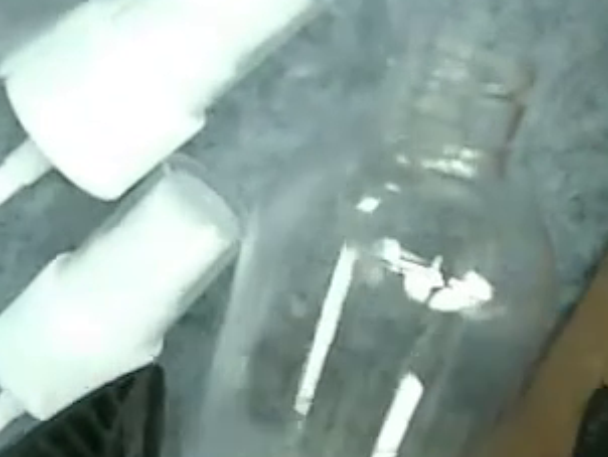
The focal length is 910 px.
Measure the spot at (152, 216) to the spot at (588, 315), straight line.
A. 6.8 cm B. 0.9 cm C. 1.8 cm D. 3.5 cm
A. 6.8 cm
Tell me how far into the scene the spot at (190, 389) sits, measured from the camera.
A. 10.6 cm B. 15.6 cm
B. 15.6 cm
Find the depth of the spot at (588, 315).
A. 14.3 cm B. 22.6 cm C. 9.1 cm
A. 14.3 cm
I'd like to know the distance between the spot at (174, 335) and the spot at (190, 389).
1.1 cm
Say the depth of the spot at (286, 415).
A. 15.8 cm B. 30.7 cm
A. 15.8 cm
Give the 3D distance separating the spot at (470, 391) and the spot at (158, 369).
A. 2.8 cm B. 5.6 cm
B. 5.6 cm
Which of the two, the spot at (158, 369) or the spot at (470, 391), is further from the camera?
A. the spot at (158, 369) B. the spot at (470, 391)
B. the spot at (470, 391)
